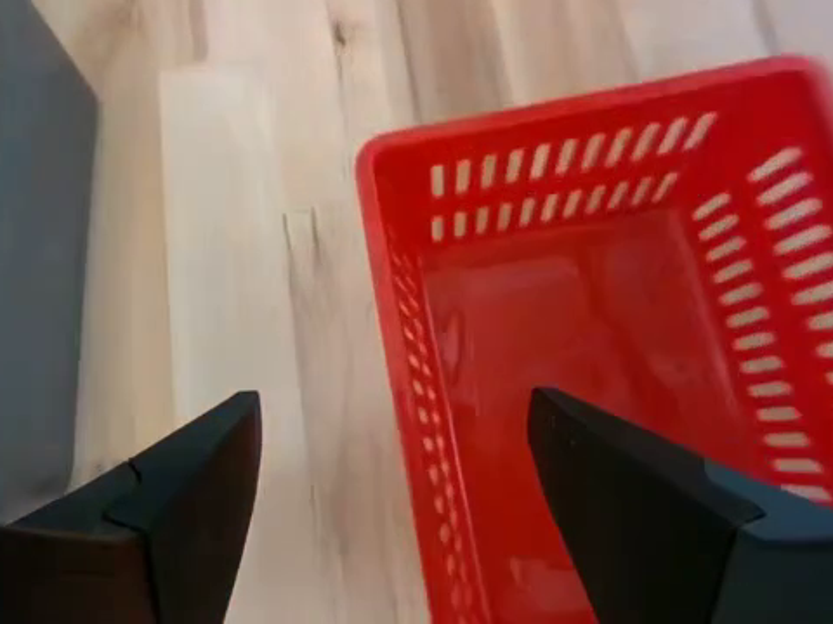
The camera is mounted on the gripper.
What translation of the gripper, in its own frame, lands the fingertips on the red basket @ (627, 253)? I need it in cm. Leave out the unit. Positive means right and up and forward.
8.5, 1.2, 8.7
